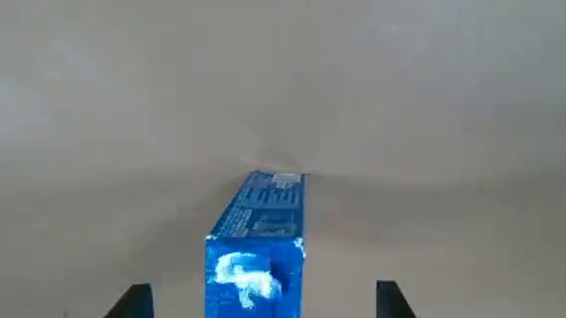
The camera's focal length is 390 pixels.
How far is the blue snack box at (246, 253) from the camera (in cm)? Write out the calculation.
True size ≈ 5.6 cm
Endpoints: (205, 252), (304, 256)
Apparent size = √((304 - 205)² + (256 - 252)²) = 99 px
Distance = focal length × true size / apparent size = 390 × 5.6 / 99 = 22.1 cm
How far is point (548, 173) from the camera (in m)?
0.378
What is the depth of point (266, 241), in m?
0.216
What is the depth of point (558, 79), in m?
0.364
